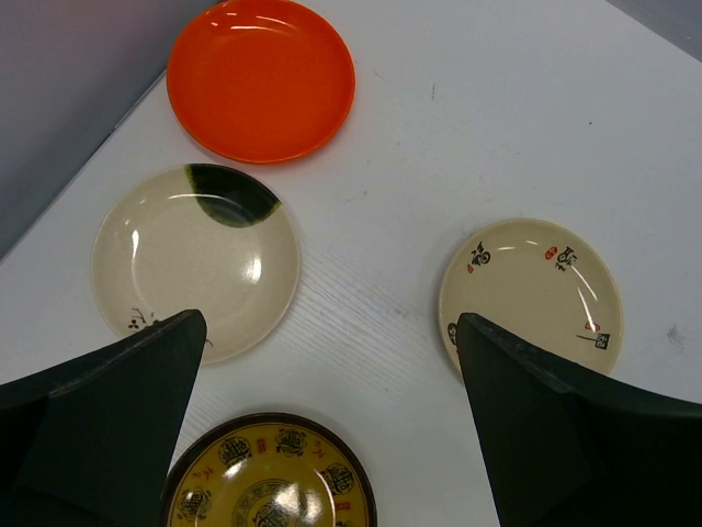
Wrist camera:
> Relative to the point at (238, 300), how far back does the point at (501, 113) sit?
5.4 centimetres
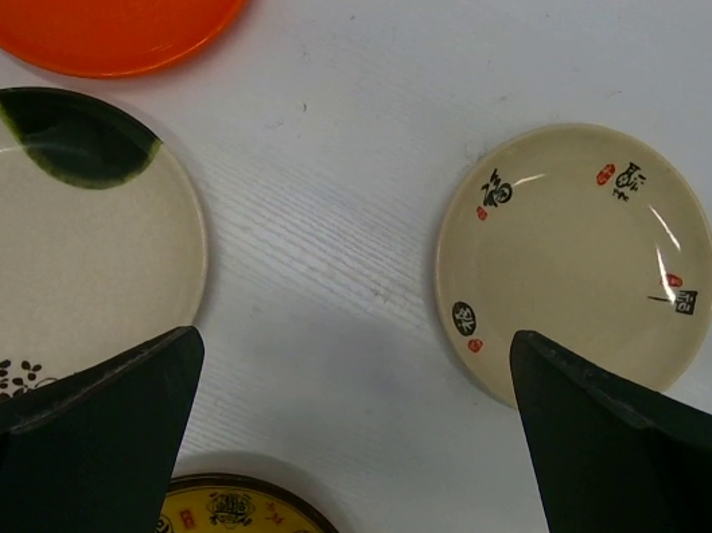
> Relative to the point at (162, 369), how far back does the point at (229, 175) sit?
13.9 centimetres
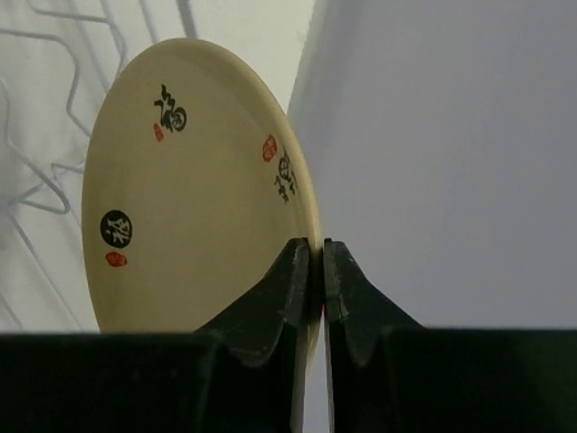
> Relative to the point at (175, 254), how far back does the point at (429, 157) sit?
22.6 centimetres
